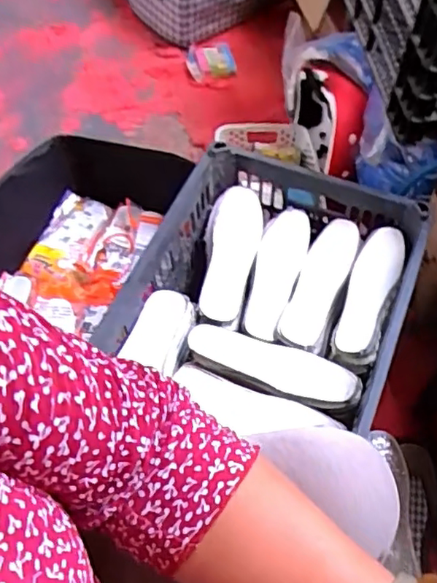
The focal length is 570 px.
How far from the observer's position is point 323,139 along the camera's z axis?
1316 millimetres

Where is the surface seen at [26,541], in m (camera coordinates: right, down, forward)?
(-0.088, 0.114, 0.254)

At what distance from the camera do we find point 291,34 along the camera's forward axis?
1.259 metres

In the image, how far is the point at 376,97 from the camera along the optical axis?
103.7cm

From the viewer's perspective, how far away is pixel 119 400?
323 millimetres

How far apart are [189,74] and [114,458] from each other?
137.4cm

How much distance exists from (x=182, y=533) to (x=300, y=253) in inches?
25.68

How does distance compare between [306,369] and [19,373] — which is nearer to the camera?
[19,373]

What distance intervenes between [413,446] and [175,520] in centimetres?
62.3

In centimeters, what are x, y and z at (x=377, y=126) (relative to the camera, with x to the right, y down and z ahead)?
(27.6, -27.2, 102.7)

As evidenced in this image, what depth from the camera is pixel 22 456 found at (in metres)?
0.275

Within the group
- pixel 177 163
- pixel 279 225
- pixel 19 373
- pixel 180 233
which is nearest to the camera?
pixel 19 373

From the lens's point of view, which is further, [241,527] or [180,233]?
[180,233]

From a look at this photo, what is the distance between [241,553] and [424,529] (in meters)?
0.578

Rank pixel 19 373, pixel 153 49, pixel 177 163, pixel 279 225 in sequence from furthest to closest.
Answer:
pixel 153 49
pixel 177 163
pixel 279 225
pixel 19 373

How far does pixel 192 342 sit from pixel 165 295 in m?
0.077

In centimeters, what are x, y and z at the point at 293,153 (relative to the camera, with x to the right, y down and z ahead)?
(16.3, -27.4, 125.9)

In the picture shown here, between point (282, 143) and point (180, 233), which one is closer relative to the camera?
point (180, 233)

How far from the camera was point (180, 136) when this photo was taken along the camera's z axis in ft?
4.671

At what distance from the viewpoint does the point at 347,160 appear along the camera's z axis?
1152 mm

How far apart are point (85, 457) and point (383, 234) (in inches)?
26.88

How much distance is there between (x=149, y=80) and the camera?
1612mm

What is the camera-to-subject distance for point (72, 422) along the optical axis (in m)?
0.289
